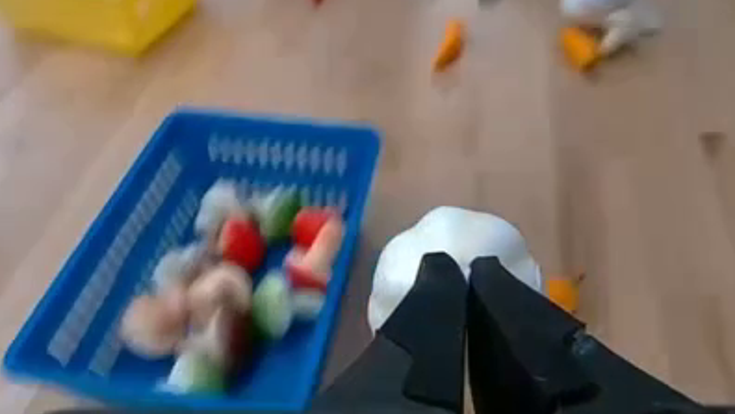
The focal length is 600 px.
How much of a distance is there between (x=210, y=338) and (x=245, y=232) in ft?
0.197

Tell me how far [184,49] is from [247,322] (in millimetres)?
271

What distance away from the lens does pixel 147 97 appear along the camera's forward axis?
42.6 centimetres

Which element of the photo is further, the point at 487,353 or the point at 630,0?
the point at 630,0

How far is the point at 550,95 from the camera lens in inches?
15.99

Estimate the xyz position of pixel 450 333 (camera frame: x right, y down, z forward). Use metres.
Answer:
(0.010, 0.016, 0.075)

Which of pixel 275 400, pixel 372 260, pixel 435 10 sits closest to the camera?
pixel 275 400

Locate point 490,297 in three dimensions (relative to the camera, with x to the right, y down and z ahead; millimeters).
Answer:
(18, 13, 86)

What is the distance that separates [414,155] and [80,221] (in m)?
0.196

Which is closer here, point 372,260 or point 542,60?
point 372,260

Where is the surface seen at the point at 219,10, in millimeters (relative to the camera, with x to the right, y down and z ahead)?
(-122, -164, 504)

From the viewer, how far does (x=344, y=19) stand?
487 millimetres

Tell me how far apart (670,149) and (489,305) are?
333 mm

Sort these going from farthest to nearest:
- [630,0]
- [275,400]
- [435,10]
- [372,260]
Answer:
1. [435,10]
2. [630,0]
3. [372,260]
4. [275,400]

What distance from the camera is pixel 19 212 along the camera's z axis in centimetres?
35.5

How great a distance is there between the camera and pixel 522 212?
0.335 m

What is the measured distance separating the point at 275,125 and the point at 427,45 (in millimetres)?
193

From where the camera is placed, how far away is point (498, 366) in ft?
0.259

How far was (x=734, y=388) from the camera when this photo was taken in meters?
0.257

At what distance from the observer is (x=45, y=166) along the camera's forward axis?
0.382 meters

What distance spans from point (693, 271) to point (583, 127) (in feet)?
0.399

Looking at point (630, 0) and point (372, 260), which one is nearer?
point (372, 260)

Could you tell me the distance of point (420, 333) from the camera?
7.5 cm
